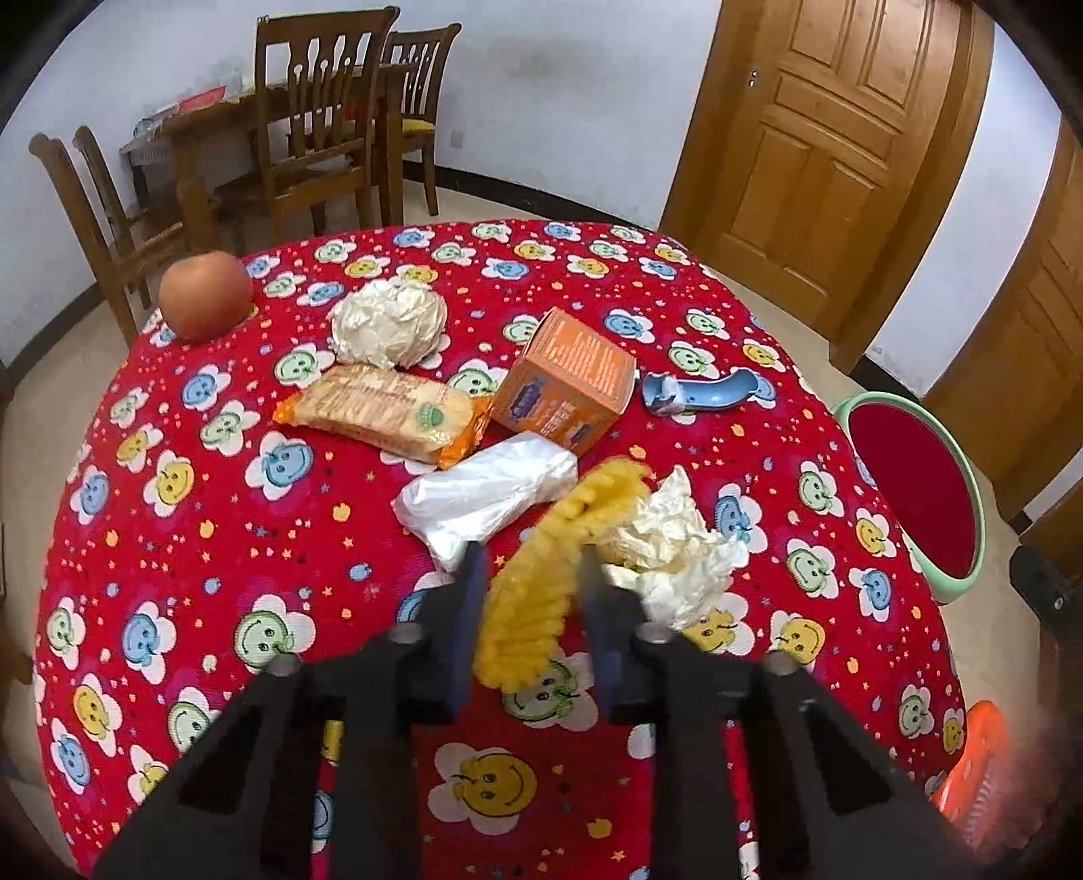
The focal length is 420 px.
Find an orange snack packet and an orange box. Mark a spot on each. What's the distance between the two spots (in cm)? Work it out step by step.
Orange snack packet: pixel (411, 417), depth ≈ 17.8 cm
Orange box: pixel (569, 386), depth ≈ 16.5 cm
Difference in the image plane ≈ 6.9 cm
Depth difference = 17.8 - 16.5 = 1.3 cm
Straight-line distance = √(difference in the image plane² + depth difference²) = √(6.9² + 1.3²) = 7.0 cm
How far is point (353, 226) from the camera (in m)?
1.50
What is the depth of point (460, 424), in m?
0.18
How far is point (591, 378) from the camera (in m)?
0.17
